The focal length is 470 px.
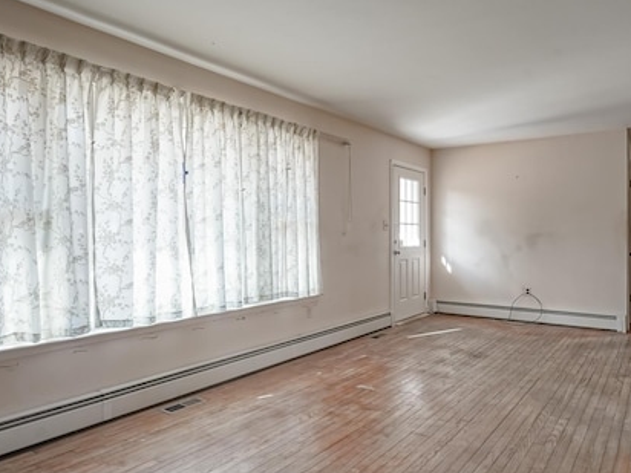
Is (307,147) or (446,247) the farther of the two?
(446,247)

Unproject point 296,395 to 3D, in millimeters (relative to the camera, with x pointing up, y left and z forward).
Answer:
(-1229, 133, 3548)

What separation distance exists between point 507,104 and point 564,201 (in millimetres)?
2053

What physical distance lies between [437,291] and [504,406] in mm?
4073

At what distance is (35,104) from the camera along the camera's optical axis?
9.67 feet

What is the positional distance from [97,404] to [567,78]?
4.38 m

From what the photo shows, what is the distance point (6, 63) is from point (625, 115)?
18.2 ft

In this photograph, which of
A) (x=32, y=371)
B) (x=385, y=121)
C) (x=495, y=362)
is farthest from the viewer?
(x=385, y=121)

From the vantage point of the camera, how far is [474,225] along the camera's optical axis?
6.72 m

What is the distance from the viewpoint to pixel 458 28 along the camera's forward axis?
119 inches

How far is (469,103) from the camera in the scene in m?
4.66

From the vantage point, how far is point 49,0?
2925 millimetres

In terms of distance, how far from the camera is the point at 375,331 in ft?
19.1

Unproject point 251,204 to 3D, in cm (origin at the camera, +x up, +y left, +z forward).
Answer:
(27, 53, 418)

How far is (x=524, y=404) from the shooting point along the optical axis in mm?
3105

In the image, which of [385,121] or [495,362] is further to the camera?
[385,121]

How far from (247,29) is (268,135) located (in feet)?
4.13

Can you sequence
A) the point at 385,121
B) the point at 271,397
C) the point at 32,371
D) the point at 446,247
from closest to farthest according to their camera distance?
the point at 32,371, the point at 271,397, the point at 385,121, the point at 446,247

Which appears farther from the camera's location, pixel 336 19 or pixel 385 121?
pixel 385 121

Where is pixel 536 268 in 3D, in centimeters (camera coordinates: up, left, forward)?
(-45, -309, 612)

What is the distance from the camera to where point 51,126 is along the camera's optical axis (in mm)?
3007

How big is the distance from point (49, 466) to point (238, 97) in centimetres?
299

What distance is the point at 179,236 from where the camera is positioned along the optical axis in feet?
11.8
